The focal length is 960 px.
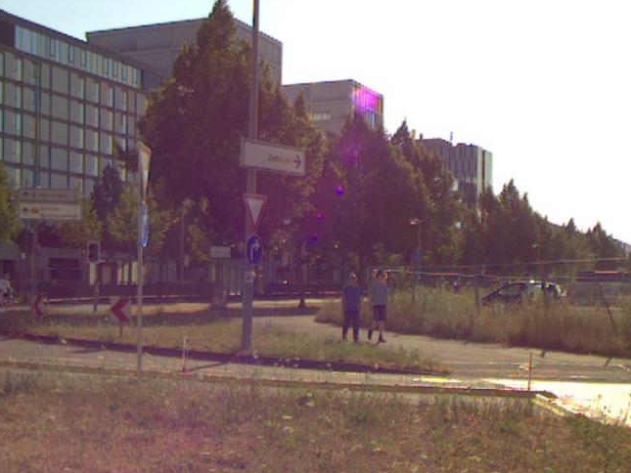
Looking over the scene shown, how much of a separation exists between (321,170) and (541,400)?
4547 cm

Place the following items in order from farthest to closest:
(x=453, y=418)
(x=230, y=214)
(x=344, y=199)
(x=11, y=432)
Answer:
1. (x=344, y=199)
2. (x=230, y=214)
3. (x=453, y=418)
4. (x=11, y=432)

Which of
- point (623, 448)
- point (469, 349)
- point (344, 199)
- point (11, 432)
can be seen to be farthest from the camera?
point (344, 199)

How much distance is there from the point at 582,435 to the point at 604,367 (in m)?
8.87

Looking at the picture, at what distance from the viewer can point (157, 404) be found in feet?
28.4

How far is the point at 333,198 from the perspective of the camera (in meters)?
57.4

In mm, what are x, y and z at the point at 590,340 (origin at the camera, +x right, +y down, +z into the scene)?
(5701, 2089, 20195)

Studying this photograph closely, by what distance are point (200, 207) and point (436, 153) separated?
33608 mm

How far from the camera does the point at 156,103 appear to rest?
4514 cm

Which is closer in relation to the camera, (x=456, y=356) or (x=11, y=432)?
(x=11, y=432)

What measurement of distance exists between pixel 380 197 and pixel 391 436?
57.7 metres

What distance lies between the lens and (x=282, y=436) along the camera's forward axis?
24.3ft

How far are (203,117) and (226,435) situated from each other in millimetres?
37886

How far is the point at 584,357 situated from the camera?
17516mm

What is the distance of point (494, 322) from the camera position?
77.0 ft

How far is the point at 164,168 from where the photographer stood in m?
45.4

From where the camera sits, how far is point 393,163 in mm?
64367

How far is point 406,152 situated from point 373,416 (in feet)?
214

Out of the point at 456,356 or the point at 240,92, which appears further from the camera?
the point at 240,92

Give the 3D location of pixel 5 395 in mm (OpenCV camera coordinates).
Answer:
(-2919, 1430, 8912)

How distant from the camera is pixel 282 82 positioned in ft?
155

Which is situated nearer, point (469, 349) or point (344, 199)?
point (469, 349)

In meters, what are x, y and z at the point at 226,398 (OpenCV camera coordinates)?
(-0.85, 1.47, 9.04)
